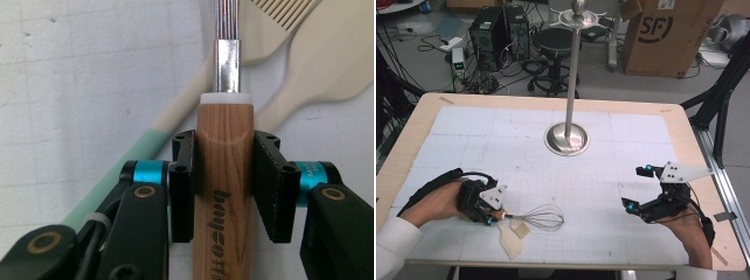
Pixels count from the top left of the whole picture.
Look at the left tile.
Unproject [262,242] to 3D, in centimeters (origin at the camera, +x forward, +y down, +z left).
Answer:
(11.4, 4.7, -3.5)

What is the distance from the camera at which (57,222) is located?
0.407 ft

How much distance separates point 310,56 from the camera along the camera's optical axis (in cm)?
11.1

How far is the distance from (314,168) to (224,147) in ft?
0.09

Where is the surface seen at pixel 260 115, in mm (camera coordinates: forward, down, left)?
(113, -11, -34)

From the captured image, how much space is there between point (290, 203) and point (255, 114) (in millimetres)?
54

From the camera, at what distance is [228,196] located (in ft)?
0.27

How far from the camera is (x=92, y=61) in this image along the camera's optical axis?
12.1 cm

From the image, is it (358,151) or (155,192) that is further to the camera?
(358,151)

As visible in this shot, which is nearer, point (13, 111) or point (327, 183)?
point (327, 183)

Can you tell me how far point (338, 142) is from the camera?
0.365 ft

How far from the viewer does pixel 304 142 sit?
11.3 cm

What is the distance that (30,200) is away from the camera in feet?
0.41

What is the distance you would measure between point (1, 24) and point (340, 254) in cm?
16.2

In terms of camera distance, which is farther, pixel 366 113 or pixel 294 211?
pixel 366 113

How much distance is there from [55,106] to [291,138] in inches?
4.39

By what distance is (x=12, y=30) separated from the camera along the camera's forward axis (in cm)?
12.5
